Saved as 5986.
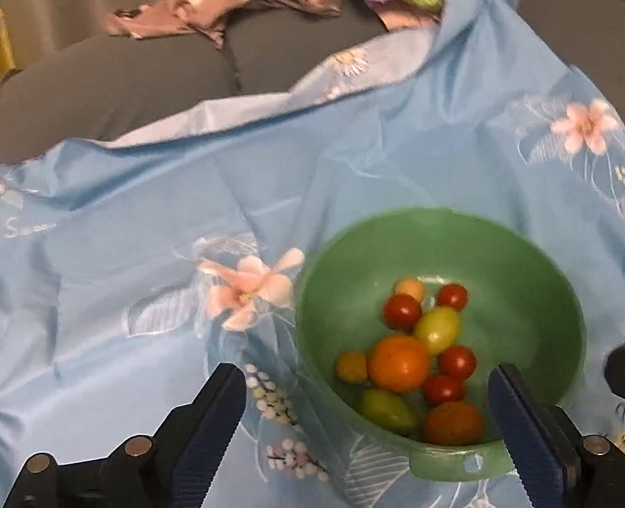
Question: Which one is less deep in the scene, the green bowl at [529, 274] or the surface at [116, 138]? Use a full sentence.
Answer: Weighing the green bowl at [529, 274] against the surface at [116, 138] for camera distance, the nearer is the green bowl at [529, 274].

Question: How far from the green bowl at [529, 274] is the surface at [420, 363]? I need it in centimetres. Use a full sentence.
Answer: The direct distance between the surface at [420, 363] and the green bowl at [529, 274] works out to 12.0 centimeters.

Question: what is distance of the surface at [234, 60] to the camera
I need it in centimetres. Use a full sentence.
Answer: Measured from the camera, the surface at [234, 60] is 53.5 centimeters away.

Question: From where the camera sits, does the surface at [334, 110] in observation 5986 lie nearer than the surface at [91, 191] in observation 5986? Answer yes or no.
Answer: No

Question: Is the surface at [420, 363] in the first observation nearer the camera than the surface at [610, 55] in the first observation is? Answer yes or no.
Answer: Yes

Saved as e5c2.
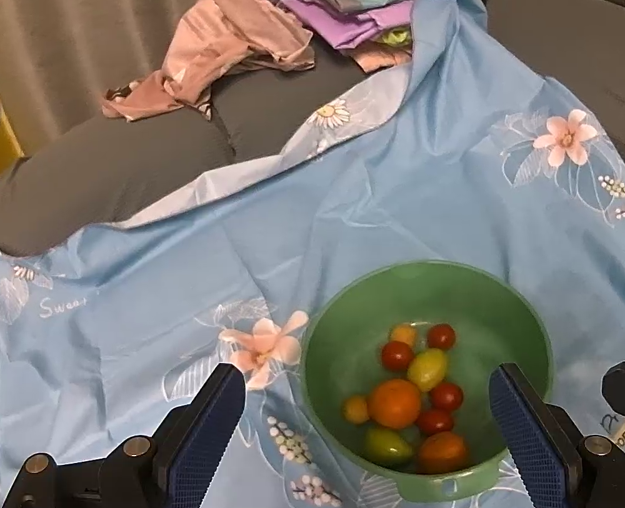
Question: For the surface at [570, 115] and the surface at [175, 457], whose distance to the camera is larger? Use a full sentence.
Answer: Of the two, the surface at [570, 115] and the surface at [175, 457], the farther is the surface at [570, 115].

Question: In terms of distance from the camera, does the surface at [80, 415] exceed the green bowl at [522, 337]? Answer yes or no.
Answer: Yes

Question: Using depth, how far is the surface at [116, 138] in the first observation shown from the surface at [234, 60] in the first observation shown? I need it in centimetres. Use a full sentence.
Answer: The surface at [234, 60] in the first observation shown lies at a distance from the surface at [116, 138] in the first observation shown of about 21.2 centimeters.

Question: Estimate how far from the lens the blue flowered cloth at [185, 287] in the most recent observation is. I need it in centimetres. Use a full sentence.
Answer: The blue flowered cloth at [185, 287] in the most recent observation lies at roughly 50.7 centimeters from the camera.

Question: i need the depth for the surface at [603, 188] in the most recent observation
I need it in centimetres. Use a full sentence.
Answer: Looking through the camera, the surface at [603, 188] in the most recent observation is about 43.8 centimeters away.

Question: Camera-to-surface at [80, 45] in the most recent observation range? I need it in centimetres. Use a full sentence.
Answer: The camera sees the surface at [80, 45] in the most recent observation at a depth of 72.6 centimeters.

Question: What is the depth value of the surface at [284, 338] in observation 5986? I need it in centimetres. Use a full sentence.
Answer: Measured from the camera, the surface at [284, 338] in observation 5986 is 30.8 centimeters away.

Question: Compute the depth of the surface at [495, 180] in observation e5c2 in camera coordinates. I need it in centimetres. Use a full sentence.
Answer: From where the picture was taken, the surface at [495, 180] in observation e5c2 is about 54.1 centimeters away.

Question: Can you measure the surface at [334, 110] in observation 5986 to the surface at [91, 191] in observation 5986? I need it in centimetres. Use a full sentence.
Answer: Measured in 3D, the distance from the surface at [334, 110] in observation 5986 to the surface at [91, 191] in observation 5986 is 37.7 centimeters.

